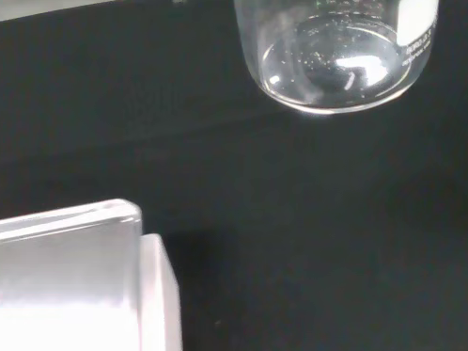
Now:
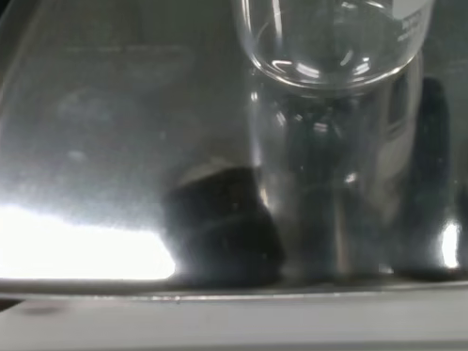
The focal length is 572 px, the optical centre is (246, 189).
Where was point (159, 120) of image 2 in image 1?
out of view
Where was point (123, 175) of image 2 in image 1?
out of view
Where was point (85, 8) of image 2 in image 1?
out of view
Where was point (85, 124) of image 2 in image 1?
out of view
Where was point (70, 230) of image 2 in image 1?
out of view
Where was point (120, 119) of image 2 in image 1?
out of view
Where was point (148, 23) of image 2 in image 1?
out of view
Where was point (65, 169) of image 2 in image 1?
out of view
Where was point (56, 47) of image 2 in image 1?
out of view
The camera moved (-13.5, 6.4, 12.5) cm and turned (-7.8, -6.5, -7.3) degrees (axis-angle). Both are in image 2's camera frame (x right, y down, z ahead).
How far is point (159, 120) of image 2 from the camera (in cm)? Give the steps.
Same point in image 1: out of view, so can't triangulate
Estimated depth ≈ 14.4 cm
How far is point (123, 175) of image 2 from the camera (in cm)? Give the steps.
Same point in image 1: out of view, so can't triangulate
Estimated depth ≈ 13.2 cm
